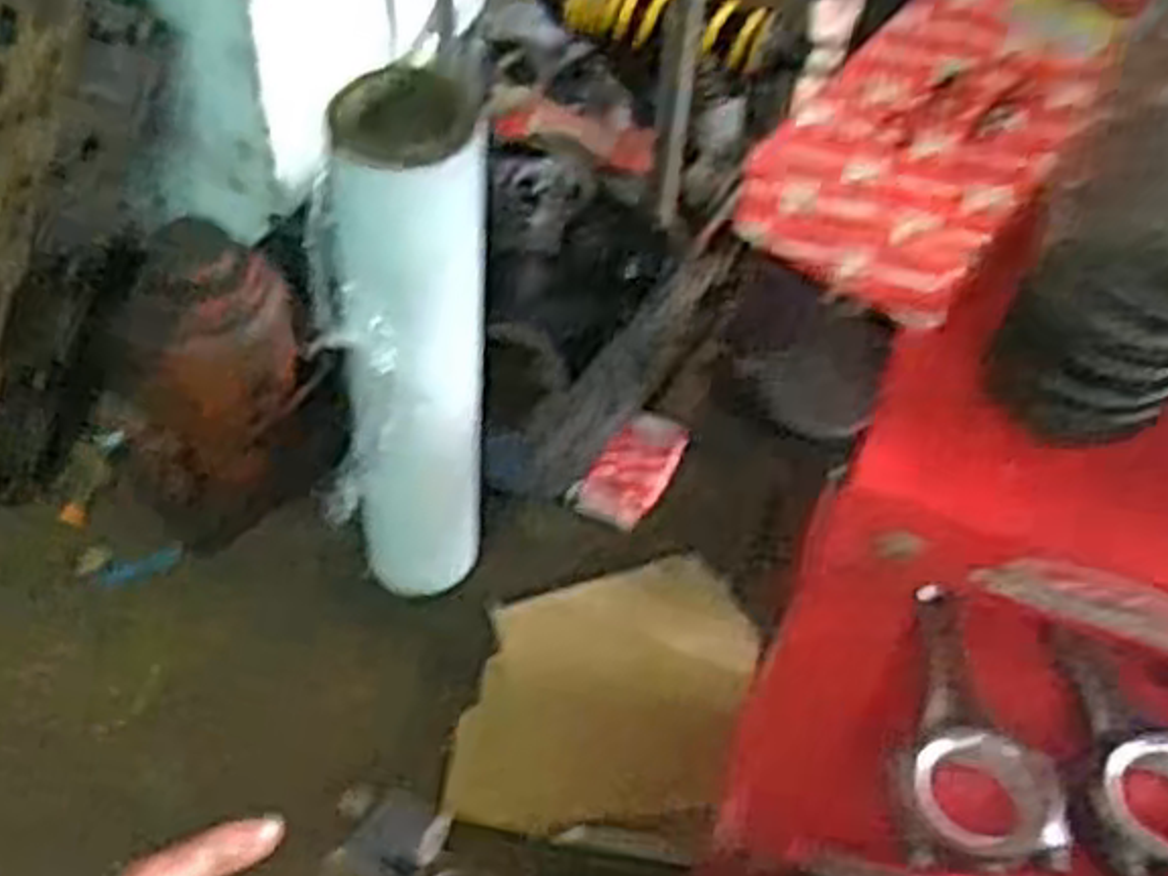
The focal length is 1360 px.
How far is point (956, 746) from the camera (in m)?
0.740
